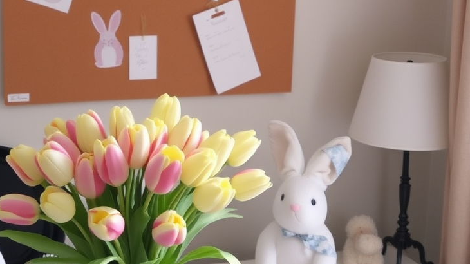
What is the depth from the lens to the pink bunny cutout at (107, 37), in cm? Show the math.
Edges: (113, 11), (116, 66)
Physical size parallel to the image plane ≈ 13.6 cm
Apparent size = √((116 - 113)² + (66 - 11)²) = 55 px
Focal length ≈ 840 px
Depth = focal length × physical size / apparent size = 840 × 13.6 / 55 = 207.7 cm
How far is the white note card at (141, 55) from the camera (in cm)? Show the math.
Edges: (143, 35), (142, 80)
Physical size parallel to the image plane ≈ 11.2 cm
Apparent size = √((143 - 142)² + (80 - 35)²) = 45 px
Depth = focal length × physical size / apparent size = 840 × 11.2 / 45 = 209.1 cm
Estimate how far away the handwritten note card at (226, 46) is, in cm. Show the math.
Edges: (213, 7), (237, 86)
Physical size parallel to the image plane ≈ 21.4 cm
Apparent size = √((237 - 213)² + (86 - 7)²) = 83 px
Depth = focal length × physical size / apparent size = 840 × 21.4 / 83 = 216.6 cm
